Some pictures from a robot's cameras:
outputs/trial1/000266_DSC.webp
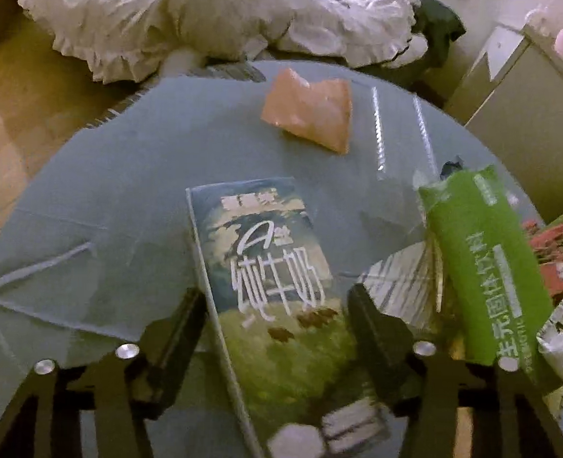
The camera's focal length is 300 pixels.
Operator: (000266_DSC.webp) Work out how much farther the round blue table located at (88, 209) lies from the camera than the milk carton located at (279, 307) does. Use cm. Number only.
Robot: 2.8
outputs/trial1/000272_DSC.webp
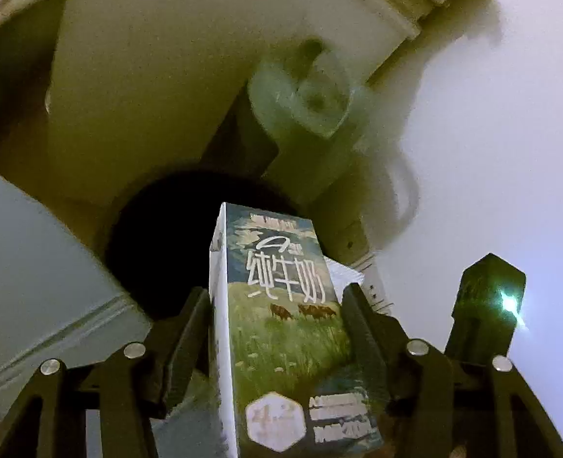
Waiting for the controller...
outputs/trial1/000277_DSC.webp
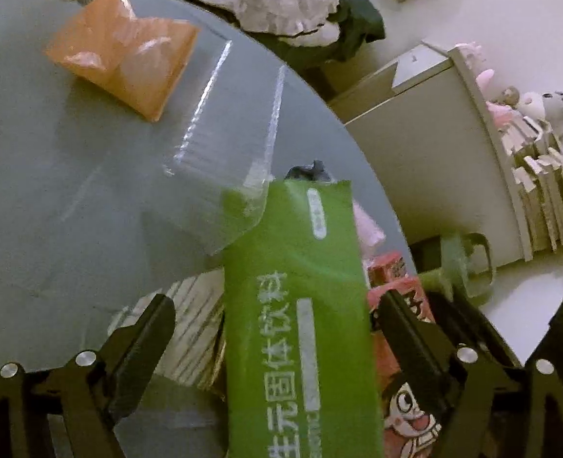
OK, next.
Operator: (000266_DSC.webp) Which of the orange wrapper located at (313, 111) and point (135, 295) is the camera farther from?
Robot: orange wrapper located at (313, 111)
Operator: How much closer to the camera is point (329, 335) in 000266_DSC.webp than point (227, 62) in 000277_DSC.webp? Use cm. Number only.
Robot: 9.4
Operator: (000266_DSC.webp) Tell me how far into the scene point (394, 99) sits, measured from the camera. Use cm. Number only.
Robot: 29.0
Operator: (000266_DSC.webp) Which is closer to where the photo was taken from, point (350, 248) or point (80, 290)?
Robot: point (80, 290)
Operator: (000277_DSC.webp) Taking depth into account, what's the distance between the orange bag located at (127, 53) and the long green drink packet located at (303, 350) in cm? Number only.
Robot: 15.1
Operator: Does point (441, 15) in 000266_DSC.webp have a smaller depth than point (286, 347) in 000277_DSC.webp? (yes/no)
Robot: no
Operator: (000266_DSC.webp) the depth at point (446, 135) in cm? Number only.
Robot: 29.4
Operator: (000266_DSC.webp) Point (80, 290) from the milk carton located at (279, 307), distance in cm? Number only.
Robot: 9.1
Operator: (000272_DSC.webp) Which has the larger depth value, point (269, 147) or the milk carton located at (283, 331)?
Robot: point (269, 147)
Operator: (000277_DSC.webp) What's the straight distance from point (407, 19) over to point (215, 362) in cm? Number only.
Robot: 185.5
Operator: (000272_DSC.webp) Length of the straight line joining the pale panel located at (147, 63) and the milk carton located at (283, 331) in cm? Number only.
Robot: 49.3
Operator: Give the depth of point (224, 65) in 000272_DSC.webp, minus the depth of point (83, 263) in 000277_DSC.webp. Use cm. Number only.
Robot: 35.0
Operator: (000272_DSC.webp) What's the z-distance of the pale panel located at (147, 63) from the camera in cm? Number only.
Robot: 41.0
